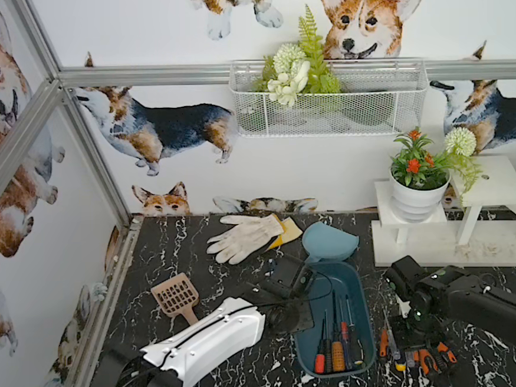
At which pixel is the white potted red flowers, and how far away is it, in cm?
(418, 176), 88.9 cm
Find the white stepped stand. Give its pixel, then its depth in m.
(485, 219), 1.234 m
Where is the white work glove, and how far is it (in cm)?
(247, 235), 117.0 cm
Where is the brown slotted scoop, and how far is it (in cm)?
(178, 295), 107.2 cm
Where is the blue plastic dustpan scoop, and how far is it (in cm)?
(321, 242), 117.8 cm
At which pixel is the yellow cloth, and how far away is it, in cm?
(290, 231), 118.9 cm
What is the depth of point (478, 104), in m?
1.038
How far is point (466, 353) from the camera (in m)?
0.970
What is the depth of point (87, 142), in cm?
104.7
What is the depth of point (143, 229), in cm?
122.3
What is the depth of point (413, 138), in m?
0.893
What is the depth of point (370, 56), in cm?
94.3
